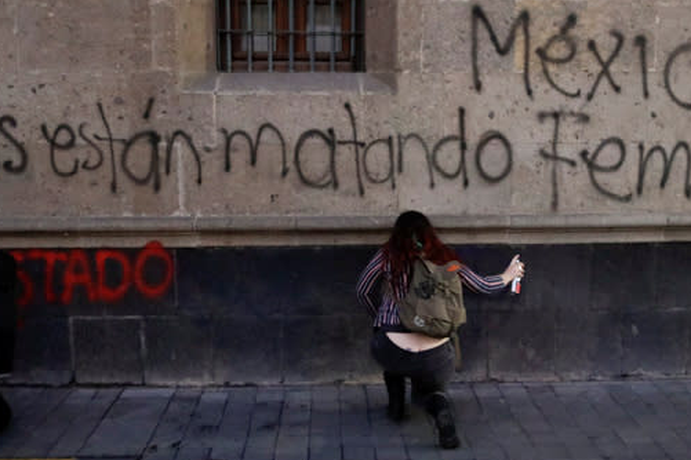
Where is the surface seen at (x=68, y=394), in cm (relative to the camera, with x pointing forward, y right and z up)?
(552, -194, -115)

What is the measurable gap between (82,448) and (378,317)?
193 centimetres

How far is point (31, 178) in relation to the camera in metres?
5.44

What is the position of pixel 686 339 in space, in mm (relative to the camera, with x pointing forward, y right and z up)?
(5602, 2532, -813)

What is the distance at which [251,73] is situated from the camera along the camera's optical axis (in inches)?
221

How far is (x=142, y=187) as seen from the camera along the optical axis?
5446 millimetres

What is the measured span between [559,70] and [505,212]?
43.1 inches

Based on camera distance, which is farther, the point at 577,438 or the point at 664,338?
the point at 664,338

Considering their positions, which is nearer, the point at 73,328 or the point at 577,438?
the point at 577,438

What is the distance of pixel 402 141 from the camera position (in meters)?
5.40

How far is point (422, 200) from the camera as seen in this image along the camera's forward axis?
546 cm

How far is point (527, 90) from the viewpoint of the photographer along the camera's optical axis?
5.36 metres

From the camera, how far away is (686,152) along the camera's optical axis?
17.8ft

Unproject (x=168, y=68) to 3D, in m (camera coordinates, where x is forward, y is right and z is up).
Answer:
(5.33, -1.24, 1.14)

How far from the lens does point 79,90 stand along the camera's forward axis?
5.35m

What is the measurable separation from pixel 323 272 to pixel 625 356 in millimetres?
2326

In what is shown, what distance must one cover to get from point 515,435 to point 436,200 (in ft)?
5.56

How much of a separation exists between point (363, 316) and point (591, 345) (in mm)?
1701

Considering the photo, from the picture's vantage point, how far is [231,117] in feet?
17.6

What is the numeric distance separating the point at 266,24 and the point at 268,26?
0.09 ft

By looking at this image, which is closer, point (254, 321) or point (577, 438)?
point (577, 438)
